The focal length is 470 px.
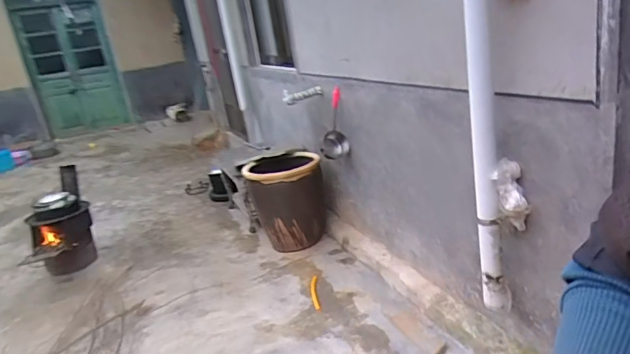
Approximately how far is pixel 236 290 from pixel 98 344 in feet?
2.263

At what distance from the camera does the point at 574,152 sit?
1288 millimetres

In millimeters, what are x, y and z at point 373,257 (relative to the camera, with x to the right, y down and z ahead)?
(326, 446, 2606)

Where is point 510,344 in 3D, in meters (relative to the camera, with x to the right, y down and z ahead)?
(0.736, 0.632, 1.734)

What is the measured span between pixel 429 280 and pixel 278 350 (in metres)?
0.766

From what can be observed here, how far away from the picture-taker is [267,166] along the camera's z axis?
2.788 m

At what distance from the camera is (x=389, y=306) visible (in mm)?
2251

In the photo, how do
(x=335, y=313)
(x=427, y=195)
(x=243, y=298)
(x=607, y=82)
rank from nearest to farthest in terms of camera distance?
(x=607, y=82) → (x=427, y=195) → (x=335, y=313) → (x=243, y=298)

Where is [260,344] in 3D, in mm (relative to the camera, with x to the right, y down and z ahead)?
(-236, 744, 2126)

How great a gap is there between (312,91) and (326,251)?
96.8cm

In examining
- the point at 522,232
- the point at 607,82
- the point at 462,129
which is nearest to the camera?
the point at 607,82

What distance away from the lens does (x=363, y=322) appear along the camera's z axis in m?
2.181

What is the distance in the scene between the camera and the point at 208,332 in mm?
2313

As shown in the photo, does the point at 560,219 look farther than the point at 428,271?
No

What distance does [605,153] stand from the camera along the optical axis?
119.7 cm

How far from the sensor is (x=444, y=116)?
177.9 centimetres

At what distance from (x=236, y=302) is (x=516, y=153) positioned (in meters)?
1.658

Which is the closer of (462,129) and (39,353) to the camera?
(462,129)

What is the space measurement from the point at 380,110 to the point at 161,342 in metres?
1.493

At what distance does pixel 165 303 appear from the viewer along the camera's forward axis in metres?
2.574

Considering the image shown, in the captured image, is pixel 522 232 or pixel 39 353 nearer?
pixel 522 232

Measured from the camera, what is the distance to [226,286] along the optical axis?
8.862 feet

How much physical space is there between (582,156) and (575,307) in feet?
3.589
